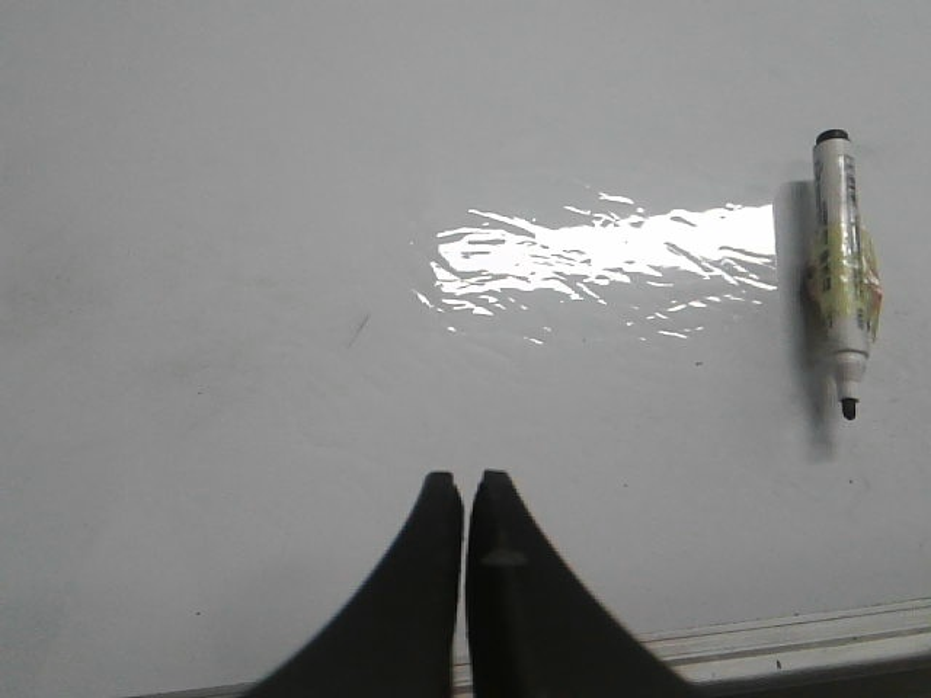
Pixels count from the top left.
the marker lateral side: right
depth to the marker (cm): 28.1
